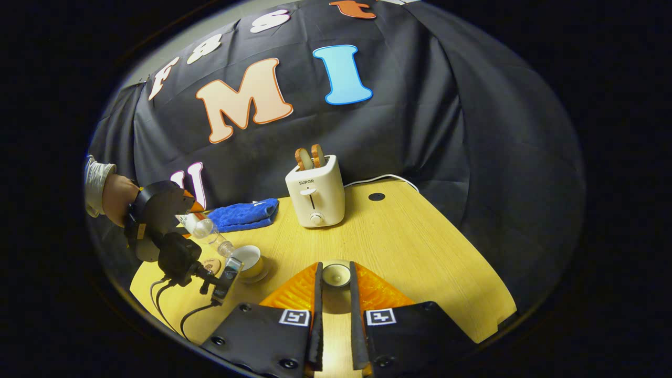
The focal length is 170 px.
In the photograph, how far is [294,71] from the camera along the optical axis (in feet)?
1.47

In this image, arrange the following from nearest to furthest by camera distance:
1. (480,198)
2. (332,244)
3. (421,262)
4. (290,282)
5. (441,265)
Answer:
(290,282) < (441,265) < (421,262) < (332,244) < (480,198)

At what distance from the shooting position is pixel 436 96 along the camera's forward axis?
1.443ft

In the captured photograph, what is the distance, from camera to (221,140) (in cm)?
56.6

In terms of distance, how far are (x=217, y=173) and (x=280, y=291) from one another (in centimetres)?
79.6

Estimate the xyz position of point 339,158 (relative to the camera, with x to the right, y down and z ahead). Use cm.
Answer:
(0.6, -14.8, 61.4)

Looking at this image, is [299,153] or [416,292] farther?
[299,153]

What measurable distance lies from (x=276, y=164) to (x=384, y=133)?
437 millimetres

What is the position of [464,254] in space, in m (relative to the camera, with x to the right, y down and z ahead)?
(0.239, 0.131, 0.232)

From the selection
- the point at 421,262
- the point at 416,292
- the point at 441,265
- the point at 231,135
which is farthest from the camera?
the point at 231,135

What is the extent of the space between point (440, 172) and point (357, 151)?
1.170 feet

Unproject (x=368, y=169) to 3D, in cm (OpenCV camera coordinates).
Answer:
(11.7, -10.5, 62.2)

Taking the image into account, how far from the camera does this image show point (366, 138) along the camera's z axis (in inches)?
22.14

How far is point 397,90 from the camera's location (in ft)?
1.50

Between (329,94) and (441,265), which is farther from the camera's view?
(329,94)

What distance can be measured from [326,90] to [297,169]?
1.138 ft

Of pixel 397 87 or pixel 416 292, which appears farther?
pixel 397 87

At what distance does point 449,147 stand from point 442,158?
2.41 inches

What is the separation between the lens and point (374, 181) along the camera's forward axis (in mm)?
673

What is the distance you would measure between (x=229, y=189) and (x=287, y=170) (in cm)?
33.3

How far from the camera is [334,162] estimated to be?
0.46 metres

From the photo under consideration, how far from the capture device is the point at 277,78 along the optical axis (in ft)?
1.50

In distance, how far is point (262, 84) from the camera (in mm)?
460
